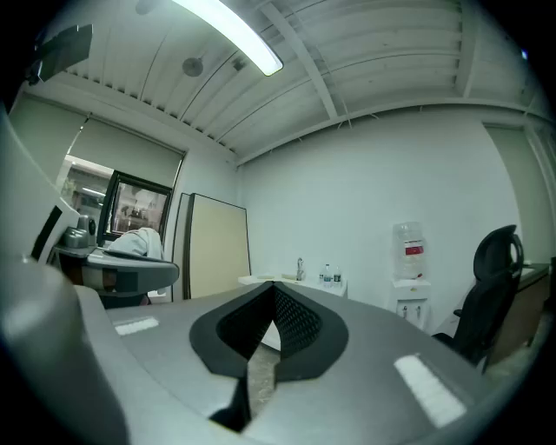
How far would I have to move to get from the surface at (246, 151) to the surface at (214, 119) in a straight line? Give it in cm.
82.9 centimeters

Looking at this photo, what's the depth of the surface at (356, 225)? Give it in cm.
120.0 centimeters

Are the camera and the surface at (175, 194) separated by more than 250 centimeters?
no

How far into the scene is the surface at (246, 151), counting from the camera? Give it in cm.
230.6 centimeters

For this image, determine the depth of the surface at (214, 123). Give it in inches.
66.5 inches

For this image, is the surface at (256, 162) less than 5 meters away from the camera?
yes

